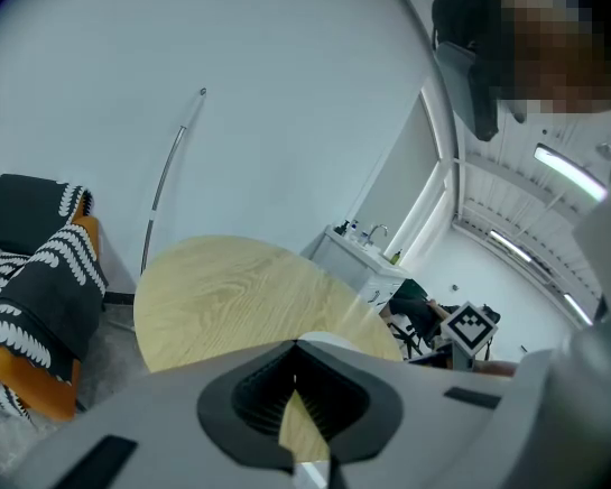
depth reading for the surface at (x=386, y=160):
4.5 ft.
measured depth of the surface at (x=194, y=193):
2.1 ft.
proximity winner the surface at (x=324, y=141) vs the surface at (x=420, y=258):
The surface at (x=324, y=141).
the surface at (x=420, y=258) to the surface at (x=194, y=193) dist:
16.4 ft.
depth at the surface at (x=433, y=234):
12.3 ft.
the surface at (x=363, y=210) camera distance:
5.1 ft.
measured distance the surface at (x=324, y=141) to the surface at (x=433, y=234):
13.8 ft.
